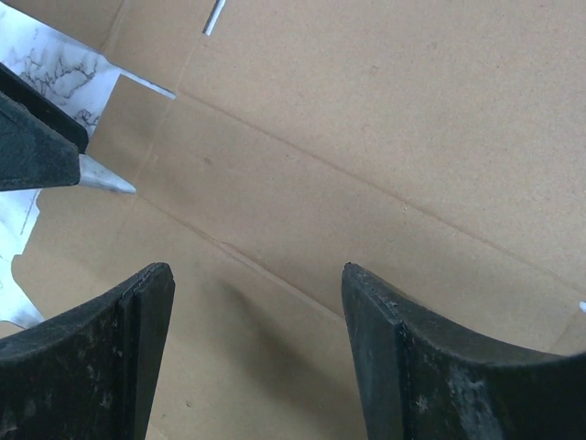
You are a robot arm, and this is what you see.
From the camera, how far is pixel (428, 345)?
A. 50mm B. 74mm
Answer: B
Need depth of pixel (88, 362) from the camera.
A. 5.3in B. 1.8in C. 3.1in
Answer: C
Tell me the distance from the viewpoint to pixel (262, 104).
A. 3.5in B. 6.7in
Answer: B
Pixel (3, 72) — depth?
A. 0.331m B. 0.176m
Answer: B
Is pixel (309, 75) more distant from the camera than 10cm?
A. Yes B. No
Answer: A
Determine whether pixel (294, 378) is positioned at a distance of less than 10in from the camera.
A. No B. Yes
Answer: B
